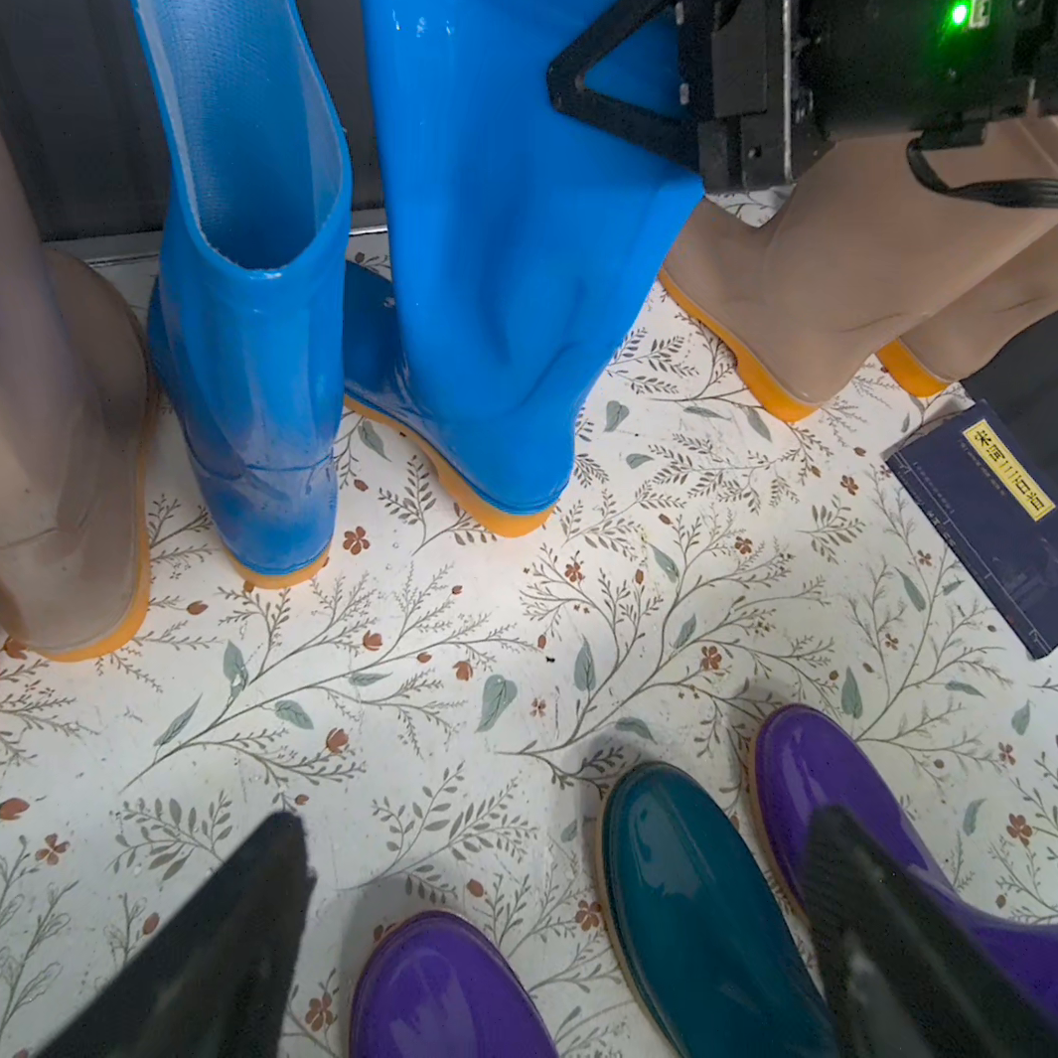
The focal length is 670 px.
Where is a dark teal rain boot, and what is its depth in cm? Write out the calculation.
Position in the image: (713, 969)
Endpoints: (622, 966), (772, 895)
Span in the image = √((772 − 622)² + (966 − 895)²) = 166 px
Actual span ≈ 8.2 cm
Distance = focal length × actual span / span in the image = 670 × 8.2 / 166 = 33.1 cm
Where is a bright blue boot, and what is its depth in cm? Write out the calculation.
Position in the image: (534, 211)
Endpoints: (387, 205), (691, 209)
Span in the image = √((691 − 387)² + (209 − 205)²) = 304 px
Actual span ≈ 13.0 cm
Distance = focal length × actual span / span in the image = 670 × 13.0 / 304 = 28.7 cm
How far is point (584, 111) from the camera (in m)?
0.246
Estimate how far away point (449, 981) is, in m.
0.292
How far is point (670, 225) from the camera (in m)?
0.268
